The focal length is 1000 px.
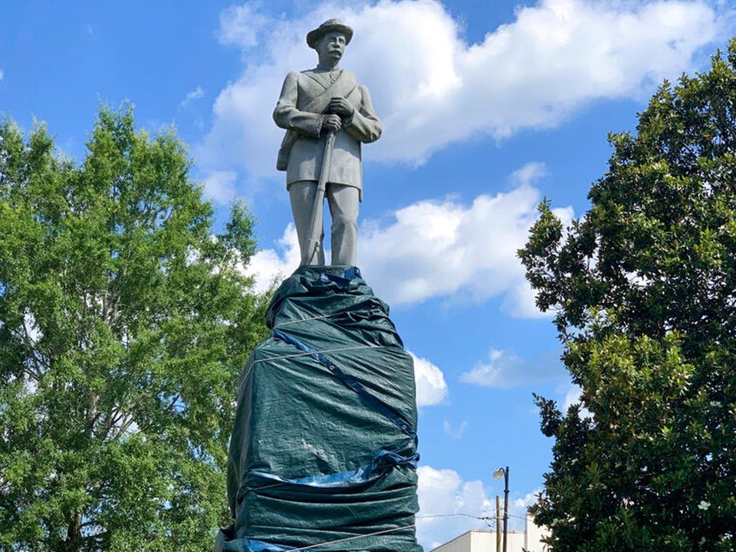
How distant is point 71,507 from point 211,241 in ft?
21.9

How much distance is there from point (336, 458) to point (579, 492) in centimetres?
592

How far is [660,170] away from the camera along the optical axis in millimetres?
13428

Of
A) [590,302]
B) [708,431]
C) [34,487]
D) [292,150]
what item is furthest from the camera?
[34,487]

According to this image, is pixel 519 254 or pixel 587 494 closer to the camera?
pixel 587 494

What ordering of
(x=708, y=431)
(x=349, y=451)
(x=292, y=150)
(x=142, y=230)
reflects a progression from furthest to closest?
(x=142, y=230) > (x=708, y=431) > (x=292, y=150) > (x=349, y=451)

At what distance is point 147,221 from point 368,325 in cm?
1397

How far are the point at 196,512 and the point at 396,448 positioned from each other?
11.5 m

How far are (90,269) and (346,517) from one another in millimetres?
12933

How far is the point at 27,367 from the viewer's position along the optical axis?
62.6 ft

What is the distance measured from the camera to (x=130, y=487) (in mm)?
16840

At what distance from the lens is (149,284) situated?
62.7ft

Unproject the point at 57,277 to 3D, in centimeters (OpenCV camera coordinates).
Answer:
(-563, 2, 1823)

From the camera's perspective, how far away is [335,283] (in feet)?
25.3

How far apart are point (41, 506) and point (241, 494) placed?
35.0 ft

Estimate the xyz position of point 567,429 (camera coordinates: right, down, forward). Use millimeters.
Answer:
(2591, 1995, 12996)

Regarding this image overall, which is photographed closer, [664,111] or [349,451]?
[349,451]

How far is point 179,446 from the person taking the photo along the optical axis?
18.3 meters

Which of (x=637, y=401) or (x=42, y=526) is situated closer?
(x=637, y=401)

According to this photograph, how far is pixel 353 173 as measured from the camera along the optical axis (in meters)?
8.46

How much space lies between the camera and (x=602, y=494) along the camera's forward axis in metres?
11.9

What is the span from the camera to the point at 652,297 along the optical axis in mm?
12813

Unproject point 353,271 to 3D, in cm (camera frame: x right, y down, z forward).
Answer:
(-12, -3, 792)
